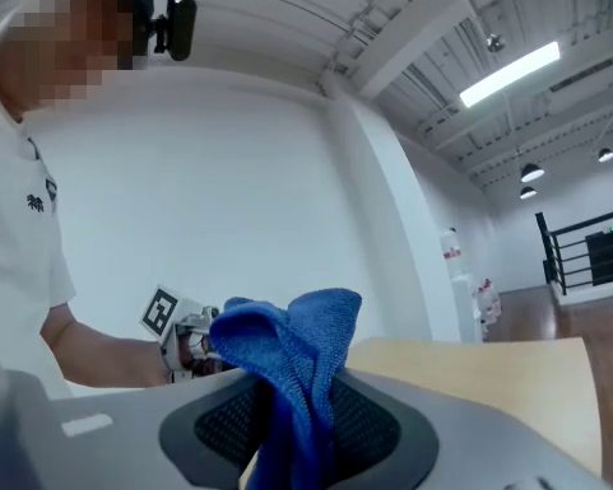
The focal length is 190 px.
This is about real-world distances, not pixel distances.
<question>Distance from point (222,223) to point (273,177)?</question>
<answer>0.42 meters</answer>
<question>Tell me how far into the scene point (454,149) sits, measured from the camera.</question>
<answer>3.30 meters</answer>
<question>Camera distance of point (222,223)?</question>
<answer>0.87 meters</answer>
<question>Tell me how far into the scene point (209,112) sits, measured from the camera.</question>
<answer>1.05 meters</answer>
